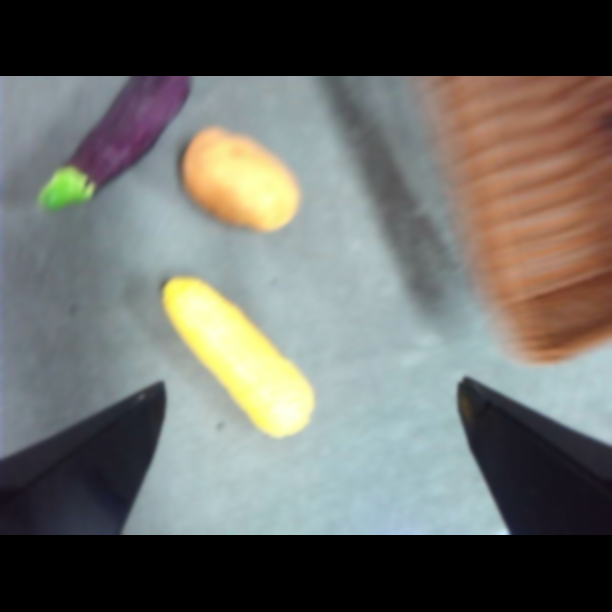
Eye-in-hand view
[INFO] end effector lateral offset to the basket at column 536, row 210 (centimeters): 18.9 to the right
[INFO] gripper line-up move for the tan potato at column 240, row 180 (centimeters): 5.2 to the left, 4.7 up
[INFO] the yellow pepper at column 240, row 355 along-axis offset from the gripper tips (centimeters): 14.3
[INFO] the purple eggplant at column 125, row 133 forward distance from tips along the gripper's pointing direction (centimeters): 22.0
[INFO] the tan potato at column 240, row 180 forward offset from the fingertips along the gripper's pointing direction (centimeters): 21.1
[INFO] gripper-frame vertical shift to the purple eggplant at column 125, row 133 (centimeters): 7.8 up
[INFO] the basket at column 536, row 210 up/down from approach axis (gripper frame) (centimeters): 1.8 up
